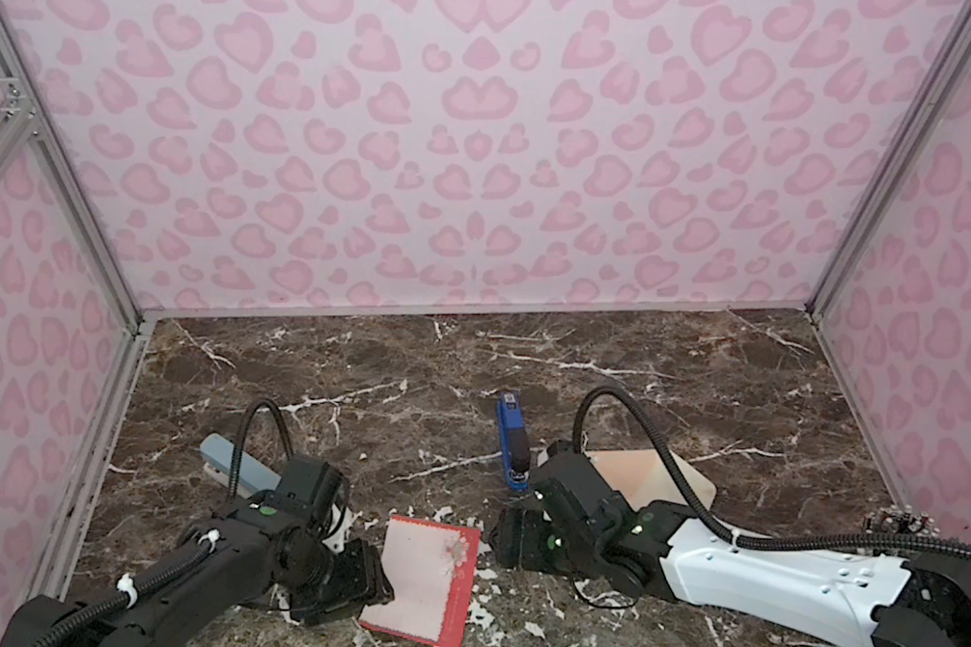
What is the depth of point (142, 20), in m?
0.90
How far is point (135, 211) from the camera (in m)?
1.11
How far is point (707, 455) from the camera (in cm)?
104.6
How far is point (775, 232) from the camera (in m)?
1.16
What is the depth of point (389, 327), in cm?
121.2
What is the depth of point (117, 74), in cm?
95.3
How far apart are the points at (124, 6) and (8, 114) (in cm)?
20.4
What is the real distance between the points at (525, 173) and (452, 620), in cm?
64.0
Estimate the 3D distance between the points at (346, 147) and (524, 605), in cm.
67.5
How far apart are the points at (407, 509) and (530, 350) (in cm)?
35.3
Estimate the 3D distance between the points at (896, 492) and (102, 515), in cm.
113.3
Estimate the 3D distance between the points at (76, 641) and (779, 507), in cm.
87.2
